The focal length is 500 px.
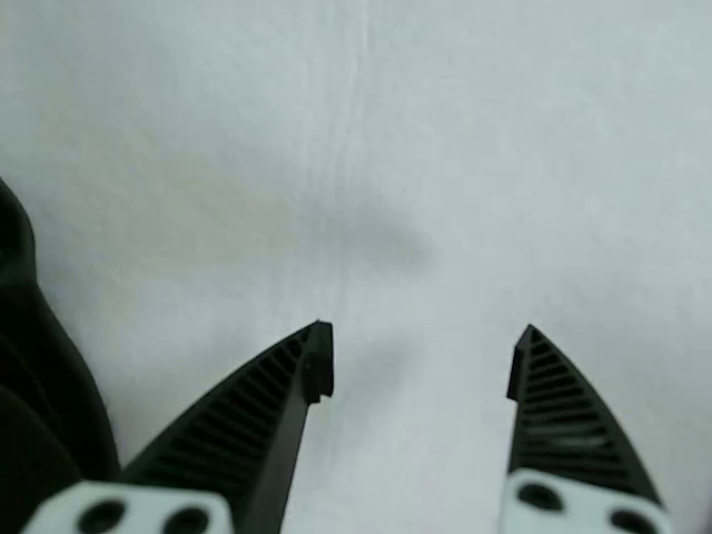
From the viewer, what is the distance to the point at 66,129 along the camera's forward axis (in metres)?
0.156

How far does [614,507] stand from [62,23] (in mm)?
185

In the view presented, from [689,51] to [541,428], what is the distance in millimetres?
129

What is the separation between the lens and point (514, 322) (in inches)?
6.25

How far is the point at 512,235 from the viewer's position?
0.512ft

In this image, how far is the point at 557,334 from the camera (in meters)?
0.159

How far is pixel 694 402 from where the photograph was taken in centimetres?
16.0

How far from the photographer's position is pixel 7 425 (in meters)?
0.151

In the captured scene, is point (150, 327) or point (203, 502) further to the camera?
point (150, 327)

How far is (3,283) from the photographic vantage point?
0.150m

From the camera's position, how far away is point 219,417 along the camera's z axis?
9.4cm

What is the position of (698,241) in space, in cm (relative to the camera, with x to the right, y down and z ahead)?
(10.5, -0.8, 15.5)

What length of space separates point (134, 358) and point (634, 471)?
14.2 centimetres

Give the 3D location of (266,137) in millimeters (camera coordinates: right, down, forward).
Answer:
(-28, -40, 155)

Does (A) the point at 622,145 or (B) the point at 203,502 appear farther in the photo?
(A) the point at 622,145

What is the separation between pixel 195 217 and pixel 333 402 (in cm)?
7.3

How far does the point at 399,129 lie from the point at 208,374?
0.322ft

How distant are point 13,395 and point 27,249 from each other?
0.144 feet

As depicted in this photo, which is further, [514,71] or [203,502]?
[514,71]

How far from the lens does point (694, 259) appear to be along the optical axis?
0.510ft

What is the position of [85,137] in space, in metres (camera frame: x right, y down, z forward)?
(-0.084, -0.040, 0.156)
